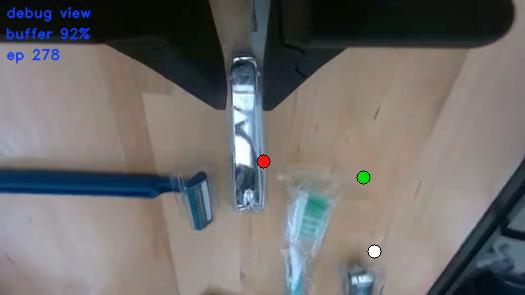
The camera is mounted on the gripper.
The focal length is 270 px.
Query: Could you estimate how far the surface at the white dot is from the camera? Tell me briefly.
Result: Roughly 18.0 cm.
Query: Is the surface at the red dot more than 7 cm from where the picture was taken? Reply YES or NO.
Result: YES
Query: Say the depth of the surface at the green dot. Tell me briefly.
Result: 14.5 cm or so.
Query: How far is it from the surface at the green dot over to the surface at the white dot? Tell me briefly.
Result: Close to 6.8 cm.
